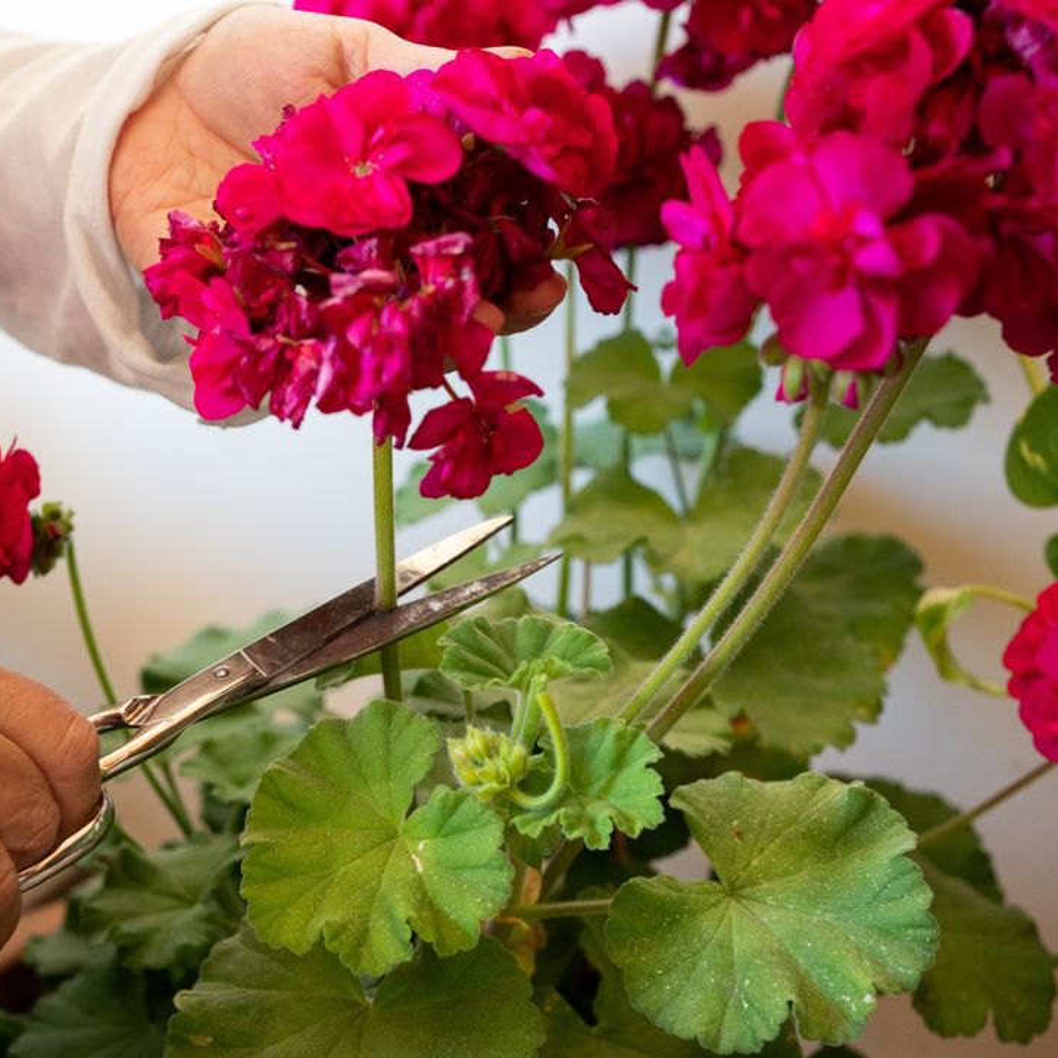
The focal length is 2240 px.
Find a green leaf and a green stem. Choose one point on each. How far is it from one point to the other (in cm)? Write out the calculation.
Green leaf: pixel (777, 914), depth: about 54.9 cm
Green stem: pixel (795, 545), depth: about 53.8 cm
Gap across the image: about 9.1 cm
Depth gap = 54.9 - 53.8 = 1.1 cm
Straight-line distance = sqrt(gap across the image^2 + depth gap^2) = sqrt(9.1^2 + 1.1^2) = 9.2 cm
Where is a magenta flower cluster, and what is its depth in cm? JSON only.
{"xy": [398, 256], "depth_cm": 49.3}
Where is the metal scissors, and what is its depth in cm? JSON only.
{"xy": [283, 670], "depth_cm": 58.6}
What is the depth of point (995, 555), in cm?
85.9
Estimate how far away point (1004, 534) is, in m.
0.855
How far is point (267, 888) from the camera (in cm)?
55.6
